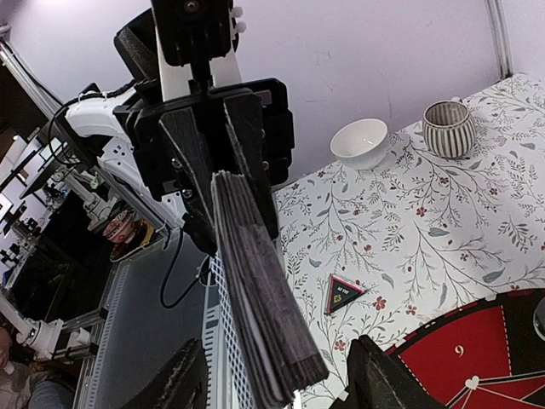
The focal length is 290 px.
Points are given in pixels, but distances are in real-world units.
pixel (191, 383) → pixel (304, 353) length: 1.8 in
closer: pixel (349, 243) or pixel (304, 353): pixel (304, 353)
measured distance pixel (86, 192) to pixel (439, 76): 55.3 in
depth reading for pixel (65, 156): 17.3 in
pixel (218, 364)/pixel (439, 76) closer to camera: pixel (218, 364)
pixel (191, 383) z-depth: 3.3 in
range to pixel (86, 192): 45.1 in
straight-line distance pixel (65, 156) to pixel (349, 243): 20.9 in
